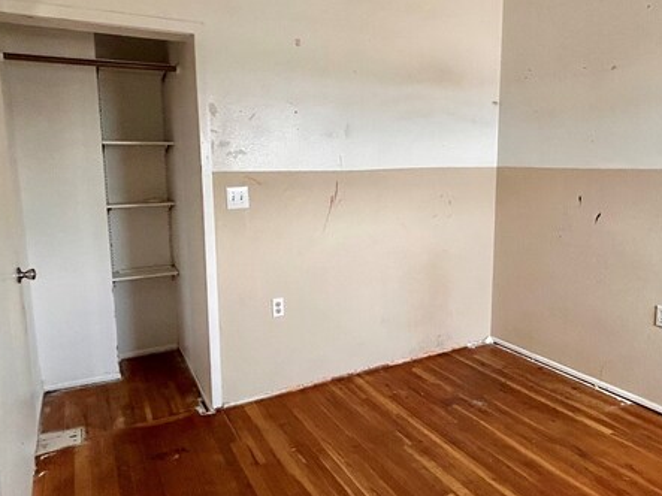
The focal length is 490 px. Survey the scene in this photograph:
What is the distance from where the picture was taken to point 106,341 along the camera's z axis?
3.18 m

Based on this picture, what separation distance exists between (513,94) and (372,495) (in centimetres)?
261

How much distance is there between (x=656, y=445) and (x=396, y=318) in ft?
5.11

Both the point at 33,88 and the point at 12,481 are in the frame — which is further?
the point at 33,88

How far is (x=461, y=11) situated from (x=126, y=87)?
2.24 m

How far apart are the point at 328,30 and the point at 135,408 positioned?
2.37 metres

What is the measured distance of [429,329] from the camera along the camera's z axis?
338 centimetres

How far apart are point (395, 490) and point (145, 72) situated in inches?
114

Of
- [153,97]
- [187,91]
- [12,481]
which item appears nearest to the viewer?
[12,481]

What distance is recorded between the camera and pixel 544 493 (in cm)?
198

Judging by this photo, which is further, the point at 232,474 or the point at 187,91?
the point at 187,91

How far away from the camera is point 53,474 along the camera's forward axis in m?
2.24

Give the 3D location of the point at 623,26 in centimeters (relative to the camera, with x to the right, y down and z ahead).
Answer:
(158, -120, 252)

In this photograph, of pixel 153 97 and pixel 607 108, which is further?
pixel 153 97

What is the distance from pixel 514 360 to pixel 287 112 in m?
2.22

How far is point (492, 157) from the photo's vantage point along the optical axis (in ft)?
11.1

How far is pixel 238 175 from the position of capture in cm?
259

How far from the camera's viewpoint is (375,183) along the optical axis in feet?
9.84

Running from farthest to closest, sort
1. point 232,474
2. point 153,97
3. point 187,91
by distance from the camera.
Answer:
point 153,97, point 187,91, point 232,474

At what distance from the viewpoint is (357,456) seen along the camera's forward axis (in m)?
2.29

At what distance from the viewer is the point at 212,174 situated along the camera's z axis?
2524 mm

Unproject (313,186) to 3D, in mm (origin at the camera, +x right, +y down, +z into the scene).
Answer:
(-97, -358, 2804)

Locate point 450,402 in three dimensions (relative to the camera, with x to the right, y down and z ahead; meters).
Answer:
(0.69, 0.88, 2.76)
